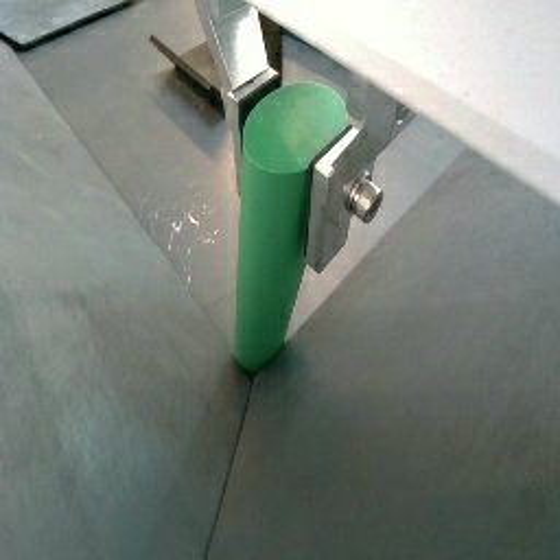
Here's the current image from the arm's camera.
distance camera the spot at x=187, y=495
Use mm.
Roughly 142 millimeters from the viewpoint.
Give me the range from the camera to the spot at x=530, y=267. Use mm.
Looks like 139 millimeters.
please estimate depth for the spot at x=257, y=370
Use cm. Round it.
Roughly 22 centimeters from the viewpoint.
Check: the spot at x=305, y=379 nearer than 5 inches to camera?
no
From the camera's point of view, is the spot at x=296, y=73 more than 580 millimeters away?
no
